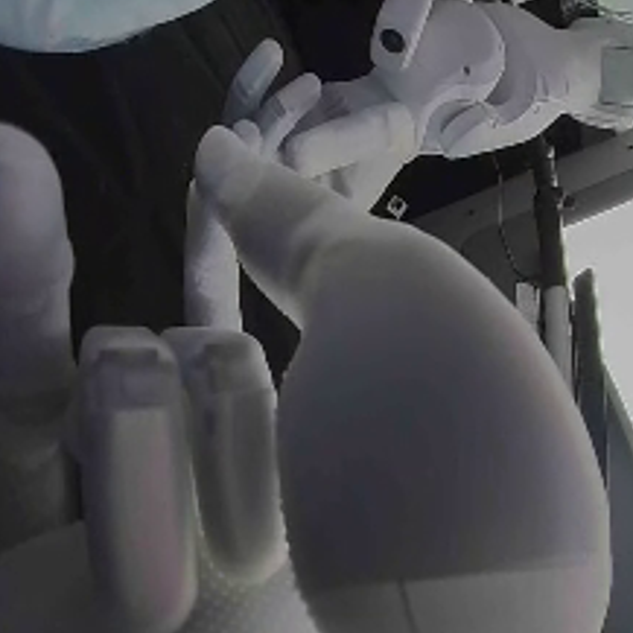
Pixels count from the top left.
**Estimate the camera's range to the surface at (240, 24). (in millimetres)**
That's 1679 mm.

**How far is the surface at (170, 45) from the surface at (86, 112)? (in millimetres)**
Around 496 mm.

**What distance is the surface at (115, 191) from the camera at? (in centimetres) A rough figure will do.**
79 cm.

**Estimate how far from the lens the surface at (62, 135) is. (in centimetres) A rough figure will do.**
I'd estimate 66 cm.

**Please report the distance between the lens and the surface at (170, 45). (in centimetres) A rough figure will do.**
It's about 109 cm away.

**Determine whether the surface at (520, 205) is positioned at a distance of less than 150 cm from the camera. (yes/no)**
no

